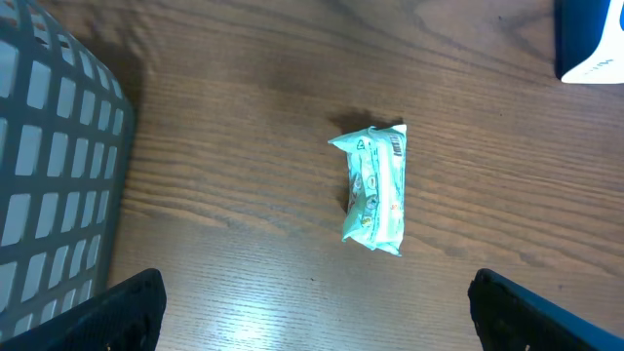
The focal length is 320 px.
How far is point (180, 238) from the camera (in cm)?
31.0
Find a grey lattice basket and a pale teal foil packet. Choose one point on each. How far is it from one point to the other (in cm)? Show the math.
Grey lattice basket: pixel (65, 111), depth ~ 18.8 cm
Pale teal foil packet: pixel (373, 146), depth ~ 28.3 cm
Gap in the image plane ~ 20.3 cm
Depth gap = 28.3 - 18.8 = 9.5 cm
Total distance = sqrt(gap in the image plane**2 + depth gap**2) = sqrt(20.3**2 + 9.5**2) = 22.4 cm
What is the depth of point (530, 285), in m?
0.33
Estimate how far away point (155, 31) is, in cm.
31.9
